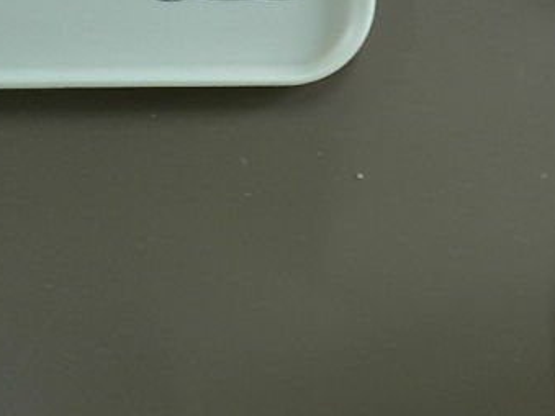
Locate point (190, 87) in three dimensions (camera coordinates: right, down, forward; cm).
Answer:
(-3.4, -4.8, 31.1)

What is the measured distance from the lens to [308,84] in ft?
1.006

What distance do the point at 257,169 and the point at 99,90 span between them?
71mm

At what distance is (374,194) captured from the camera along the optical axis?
0.304 meters

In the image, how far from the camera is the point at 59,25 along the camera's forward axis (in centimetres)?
31.5

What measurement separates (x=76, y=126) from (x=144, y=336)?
0.088m

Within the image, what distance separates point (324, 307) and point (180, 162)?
0.082 meters

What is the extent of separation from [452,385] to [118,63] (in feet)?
0.612

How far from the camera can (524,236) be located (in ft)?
0.978

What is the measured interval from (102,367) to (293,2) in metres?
0.165

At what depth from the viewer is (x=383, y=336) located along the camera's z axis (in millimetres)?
303

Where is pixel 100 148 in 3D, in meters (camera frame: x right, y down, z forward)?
(-0.070, -0.024, 0.315)

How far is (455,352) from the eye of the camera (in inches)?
11.83

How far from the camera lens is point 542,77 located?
29.8 centimetres

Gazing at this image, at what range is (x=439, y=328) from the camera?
301mm

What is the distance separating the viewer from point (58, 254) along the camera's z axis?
31.6 centimetres

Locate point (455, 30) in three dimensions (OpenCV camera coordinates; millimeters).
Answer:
(72, -72, 301)

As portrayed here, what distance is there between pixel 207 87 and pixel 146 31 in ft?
0.106
